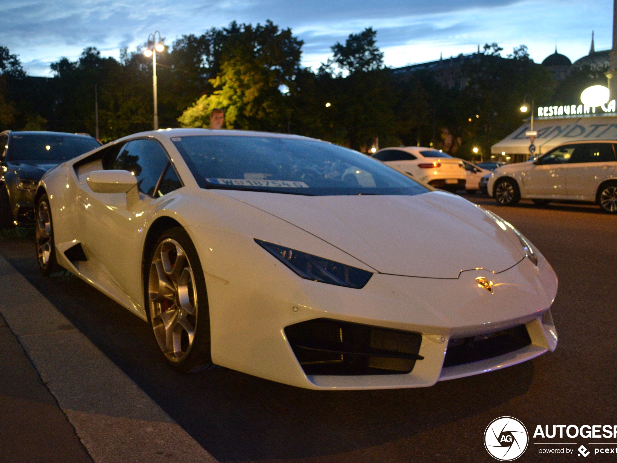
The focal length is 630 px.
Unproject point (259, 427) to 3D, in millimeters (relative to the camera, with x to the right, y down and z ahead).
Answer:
(-201, 796, 2558)

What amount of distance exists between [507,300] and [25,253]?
5693mm

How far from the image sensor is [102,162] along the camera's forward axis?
4.78 metres

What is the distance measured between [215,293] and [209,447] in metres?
0.65

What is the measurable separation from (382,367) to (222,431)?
0.69 meters

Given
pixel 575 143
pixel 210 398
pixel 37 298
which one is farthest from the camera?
pixel 575 143

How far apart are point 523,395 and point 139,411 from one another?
1.72 meters

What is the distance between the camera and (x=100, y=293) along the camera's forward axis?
488cm

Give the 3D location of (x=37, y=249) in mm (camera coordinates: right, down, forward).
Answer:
(-2383, 156, 5511)

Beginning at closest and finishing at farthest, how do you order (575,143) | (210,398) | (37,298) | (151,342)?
1. (210,398)
2. (151,342)
3. (37,298)
4. (575,143)

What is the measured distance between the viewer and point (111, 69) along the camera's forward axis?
5997cm

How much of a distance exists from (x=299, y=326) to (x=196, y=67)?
182 ft

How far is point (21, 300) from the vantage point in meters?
4.50

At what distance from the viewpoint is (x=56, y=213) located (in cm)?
498

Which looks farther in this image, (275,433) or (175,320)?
(175,320)

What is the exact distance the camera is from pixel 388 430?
2.54 m

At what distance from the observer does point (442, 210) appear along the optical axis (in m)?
3.34

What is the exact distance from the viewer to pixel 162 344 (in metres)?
3.23

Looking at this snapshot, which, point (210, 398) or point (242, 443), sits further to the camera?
point (210, 398)

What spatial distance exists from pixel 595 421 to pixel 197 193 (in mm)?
2067

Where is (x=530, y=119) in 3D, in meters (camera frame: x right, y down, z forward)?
(14.73, -7.42, 42.02)

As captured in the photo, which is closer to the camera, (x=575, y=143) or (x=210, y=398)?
(x=210, y=398)

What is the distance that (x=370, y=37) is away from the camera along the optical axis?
58103 mm
